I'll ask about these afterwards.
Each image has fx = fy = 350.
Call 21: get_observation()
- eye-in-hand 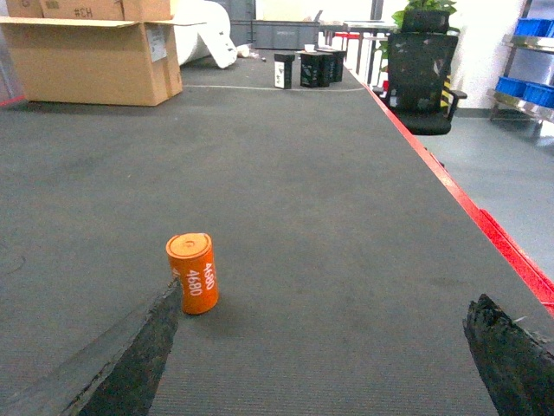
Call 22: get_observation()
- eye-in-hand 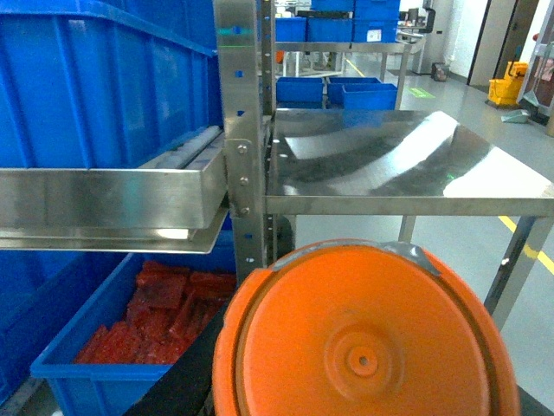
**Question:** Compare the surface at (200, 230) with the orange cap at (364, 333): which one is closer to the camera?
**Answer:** the orange cap at (364, 333)

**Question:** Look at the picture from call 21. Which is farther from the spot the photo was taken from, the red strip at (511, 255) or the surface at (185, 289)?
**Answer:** the red strip at (511, 255)

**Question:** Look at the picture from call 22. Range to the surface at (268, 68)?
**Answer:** 101.3 cm

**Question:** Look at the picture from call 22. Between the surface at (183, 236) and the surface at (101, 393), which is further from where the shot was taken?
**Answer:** the surface at (101, 393)

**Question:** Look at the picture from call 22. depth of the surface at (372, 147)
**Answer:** 83.0 cm

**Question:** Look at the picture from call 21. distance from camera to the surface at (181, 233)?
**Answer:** 50.8 cm

